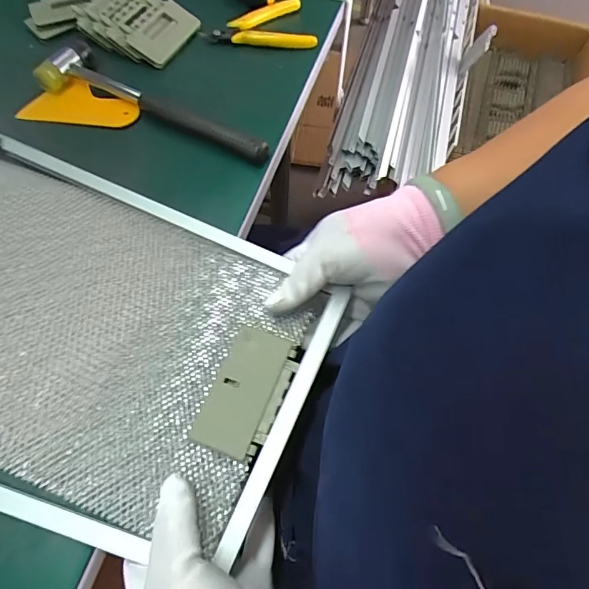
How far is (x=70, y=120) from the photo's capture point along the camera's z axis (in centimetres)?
41.3

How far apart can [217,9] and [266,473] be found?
56.0 centimetres

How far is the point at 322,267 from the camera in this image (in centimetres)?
29.4

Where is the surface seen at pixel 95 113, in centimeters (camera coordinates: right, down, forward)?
(-19.3, -17.5, 41.5)

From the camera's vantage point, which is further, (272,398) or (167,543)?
(272,398)

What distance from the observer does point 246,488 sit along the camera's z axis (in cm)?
26.2

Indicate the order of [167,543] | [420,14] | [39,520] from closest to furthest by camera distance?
[167,543] → [39,520] → [420,14]

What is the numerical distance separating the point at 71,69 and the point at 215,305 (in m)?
0.29

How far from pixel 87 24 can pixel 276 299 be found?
0.38m

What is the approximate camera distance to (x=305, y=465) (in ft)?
0.96

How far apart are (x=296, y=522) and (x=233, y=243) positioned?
0.669 ft

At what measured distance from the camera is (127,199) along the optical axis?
354mm

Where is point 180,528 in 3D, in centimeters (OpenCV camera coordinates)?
(-5.9, 12.2, 22.3)

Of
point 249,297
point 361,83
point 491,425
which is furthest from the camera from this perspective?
point 361,83

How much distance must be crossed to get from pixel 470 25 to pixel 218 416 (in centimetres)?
85.1

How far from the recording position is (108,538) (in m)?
0.24

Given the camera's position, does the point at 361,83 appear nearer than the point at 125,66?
No

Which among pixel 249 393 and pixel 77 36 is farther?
pixel 77 36

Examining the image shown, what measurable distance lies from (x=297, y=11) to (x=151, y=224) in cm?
33.9

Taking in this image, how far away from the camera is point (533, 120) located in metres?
0.31

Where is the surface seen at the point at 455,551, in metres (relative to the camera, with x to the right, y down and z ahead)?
(0.045, 0.071, 0.119)

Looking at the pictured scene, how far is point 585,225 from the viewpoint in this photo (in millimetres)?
144

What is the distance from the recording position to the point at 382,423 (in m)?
0.19
